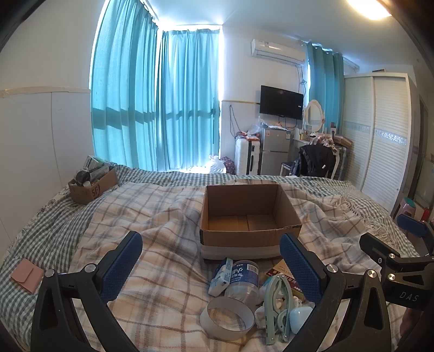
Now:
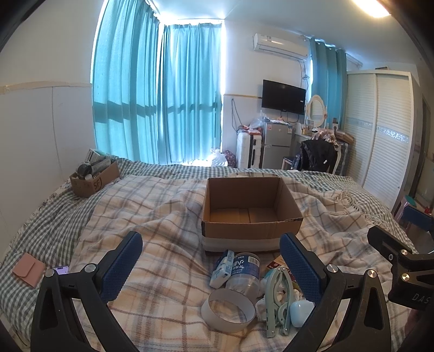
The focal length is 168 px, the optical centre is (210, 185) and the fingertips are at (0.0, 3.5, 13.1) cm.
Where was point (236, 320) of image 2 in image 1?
[235, 328]
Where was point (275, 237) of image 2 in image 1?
[274, 244]
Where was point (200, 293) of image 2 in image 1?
[199, 302]
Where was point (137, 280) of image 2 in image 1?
[135, 289]
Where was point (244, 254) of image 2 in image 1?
[243, 261]
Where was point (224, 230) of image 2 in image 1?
[223, 238]
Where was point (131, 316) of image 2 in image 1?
[130, 324]
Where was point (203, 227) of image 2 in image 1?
[201, 235]
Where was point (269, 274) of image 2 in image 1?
[268, 281]
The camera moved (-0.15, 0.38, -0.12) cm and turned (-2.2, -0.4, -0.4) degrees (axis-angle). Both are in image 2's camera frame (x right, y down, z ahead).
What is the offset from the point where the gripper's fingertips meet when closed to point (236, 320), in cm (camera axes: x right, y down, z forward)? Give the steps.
In image 1: (235, 328)
Lens distortion: too large to triangulate
Estimated depth ≈ 19.8 cm
Right of the camera ≈ 4.1 cm
Down from the camera ≈ 21.4 cm
From the fingertips = (right, down, depth) - fingertips = (4.1, 21.4, 19.8) - (0.0, 3.5, 13.1) = (4.1, 17.9, 6.7) cm
Between the fingers? no
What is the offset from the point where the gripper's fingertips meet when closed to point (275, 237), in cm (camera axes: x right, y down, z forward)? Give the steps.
In image 1: (274, 244)
Lens distortion: too large to triangulate
Estimated depth ≈ 33.0 cm
Right of the camera ≈ 14.0 cm
Down from the camera ≈ 11.1 cm
From the fingertips = (right, down, depth) - fingertips = (14.0, 11.1, 33.0) - (0.0, 3.5, 13.1) = (14.0, 7.6, 19.9) cm
Between the fingers? no
